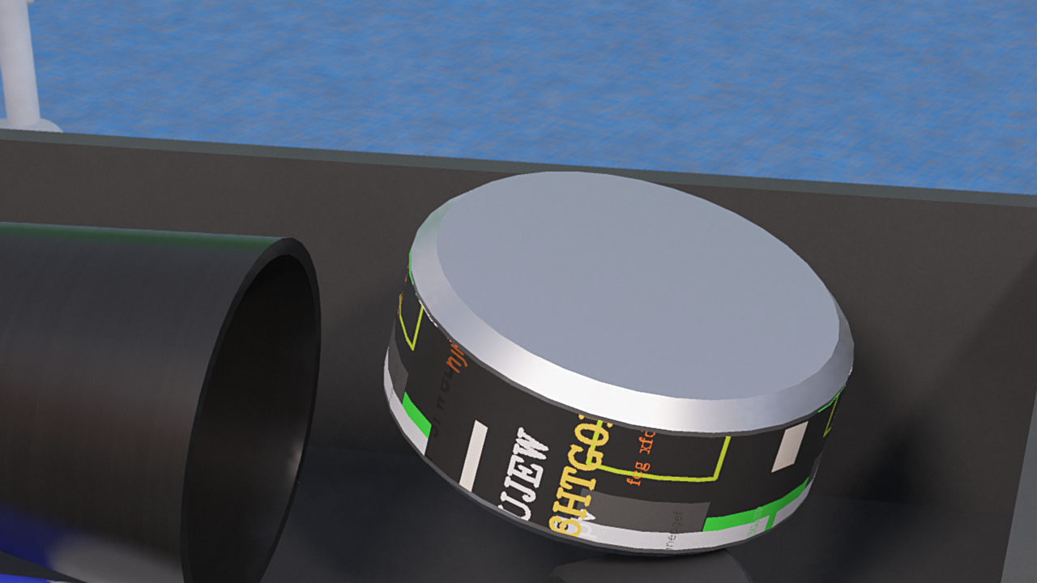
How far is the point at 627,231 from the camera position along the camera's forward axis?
0.469 metres

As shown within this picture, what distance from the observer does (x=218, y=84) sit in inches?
144.32

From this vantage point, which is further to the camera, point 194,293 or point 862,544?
point 862,544

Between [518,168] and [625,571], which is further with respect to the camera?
[518,168]

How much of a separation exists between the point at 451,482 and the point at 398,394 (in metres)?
0.021

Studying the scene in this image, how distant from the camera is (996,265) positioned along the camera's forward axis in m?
0.512

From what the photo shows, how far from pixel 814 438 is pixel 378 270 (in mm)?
141

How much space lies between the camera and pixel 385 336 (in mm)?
559

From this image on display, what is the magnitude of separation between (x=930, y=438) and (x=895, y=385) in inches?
0.56

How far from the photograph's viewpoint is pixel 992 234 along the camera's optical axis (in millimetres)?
510

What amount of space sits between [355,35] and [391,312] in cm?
334.8

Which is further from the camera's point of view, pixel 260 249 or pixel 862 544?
pixel 862 544

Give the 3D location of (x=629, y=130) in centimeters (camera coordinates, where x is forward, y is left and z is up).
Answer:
(341.6, -15.4, 22.4)

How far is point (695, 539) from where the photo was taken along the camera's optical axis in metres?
0.438

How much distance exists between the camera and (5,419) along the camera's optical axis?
0.407 metres

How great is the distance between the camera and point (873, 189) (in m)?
0.518

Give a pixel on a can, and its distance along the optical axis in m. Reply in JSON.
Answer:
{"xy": [616, 363], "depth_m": 0.429}

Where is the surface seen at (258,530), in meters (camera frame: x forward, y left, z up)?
(0.454, 0.048, -0.044)
